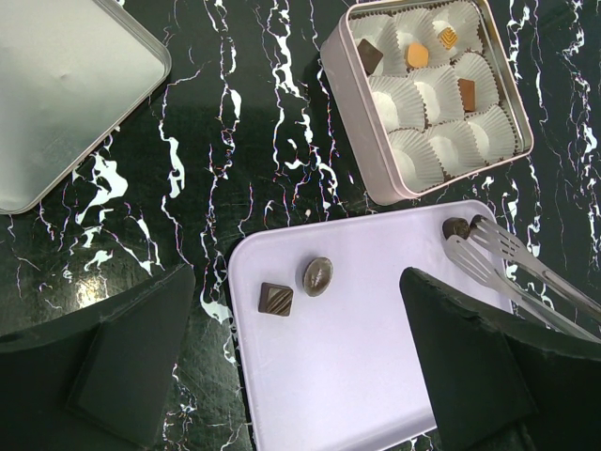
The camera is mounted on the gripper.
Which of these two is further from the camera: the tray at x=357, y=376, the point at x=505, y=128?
The point at x=505, y=128, by depth.
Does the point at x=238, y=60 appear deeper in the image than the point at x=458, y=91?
no
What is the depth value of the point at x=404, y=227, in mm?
I'd say 384 millimetres.
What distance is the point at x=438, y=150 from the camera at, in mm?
402 millimetres or so.
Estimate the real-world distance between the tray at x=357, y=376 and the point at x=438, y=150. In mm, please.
My estimate is 253 millimetres.
